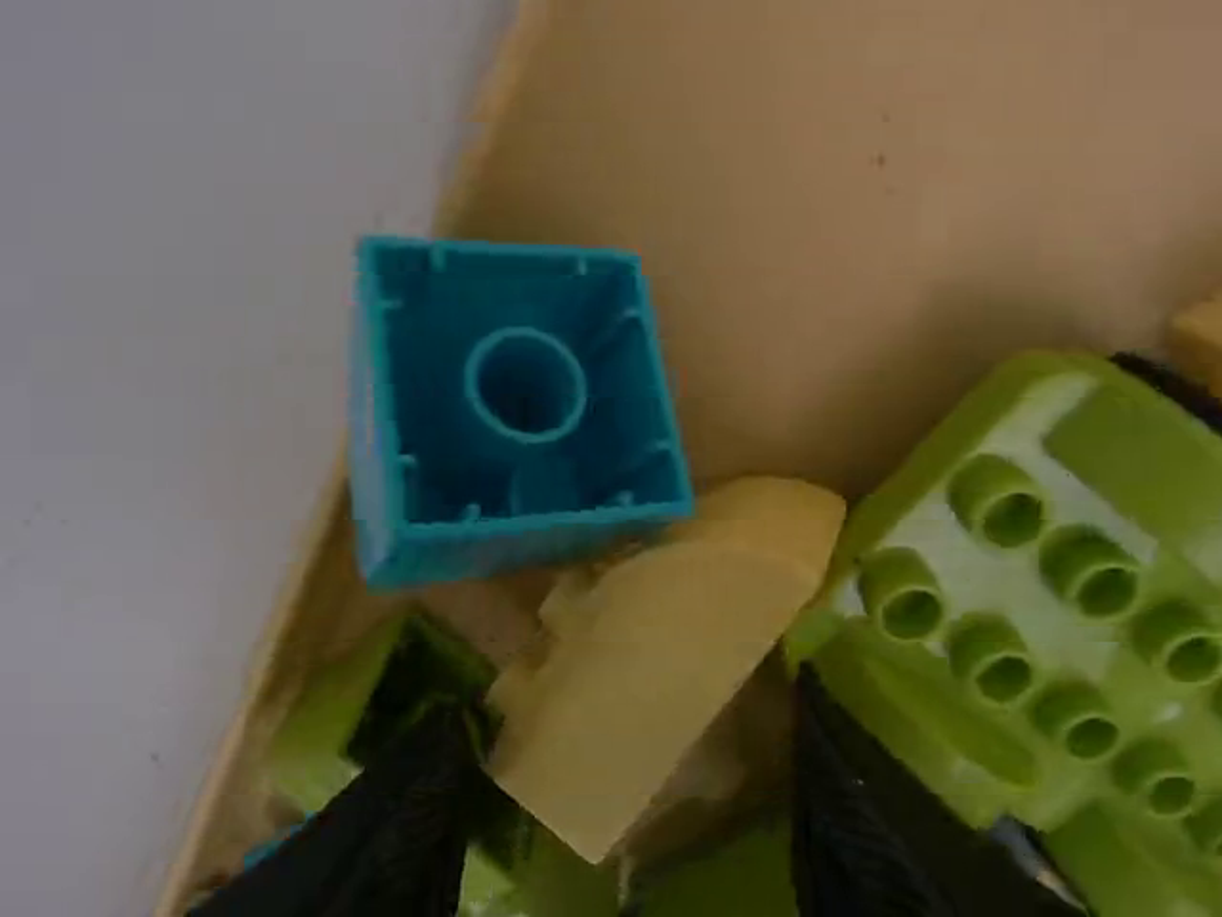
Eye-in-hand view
the pale yellow block seen at [655, 640] tip-to-tip length:
5.2 centimetres
the pale yellow block seen at [655, 640] width estimate:
2.5 centimetres
camera range to the pale yellow block seen at [655, 640]:
8.7 centimetres
